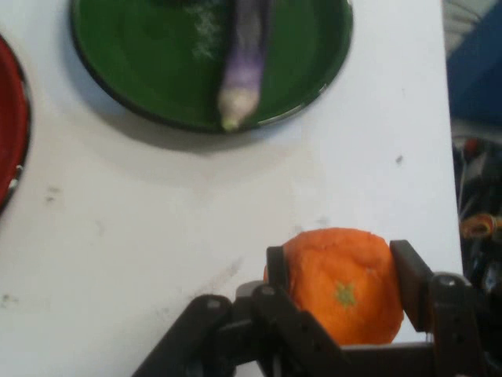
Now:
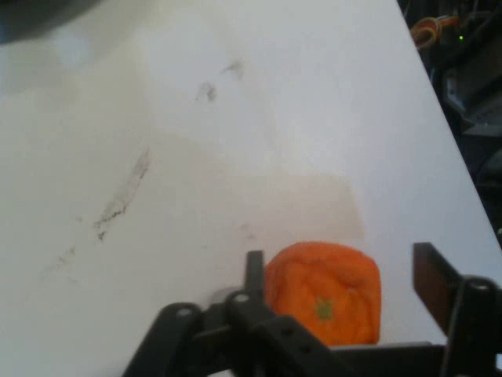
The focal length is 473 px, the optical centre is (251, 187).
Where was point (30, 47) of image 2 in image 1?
[195, 161]
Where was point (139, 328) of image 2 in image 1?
out of view
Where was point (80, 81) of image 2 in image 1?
[218, 196]
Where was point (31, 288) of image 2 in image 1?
[130, 328]
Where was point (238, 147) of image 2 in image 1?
hidden
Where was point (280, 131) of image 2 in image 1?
hidden
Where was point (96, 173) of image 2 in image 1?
[203, 263]
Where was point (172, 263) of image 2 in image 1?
hidden
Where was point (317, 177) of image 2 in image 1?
hidden
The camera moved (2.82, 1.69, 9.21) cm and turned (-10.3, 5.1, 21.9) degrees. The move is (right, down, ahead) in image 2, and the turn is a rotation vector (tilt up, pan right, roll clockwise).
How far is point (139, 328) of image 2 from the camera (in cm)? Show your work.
Match in image 1: out of view, so can't triangulate
Depth ≈ 23.6 cm
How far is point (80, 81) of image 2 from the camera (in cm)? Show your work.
Match in image 1: (218, 196)
Lens distortion: small
With the camera's turn undone = (218, 196) rotated by (10.3, -5.1, -21.9) degrees = (165, 132)
Shift in x = 165 - 80 = 85 px
Pixels from centre = 165 - 251 = -86 px
Depth = (focal length × move right - pixels from centre × move ahead) / shift = (473 × 2.82 - (-86) × 9.21) / 85 = (1333.86 - (-792.06)) / 85 = 2125.92 / 85 = 25.0 cm
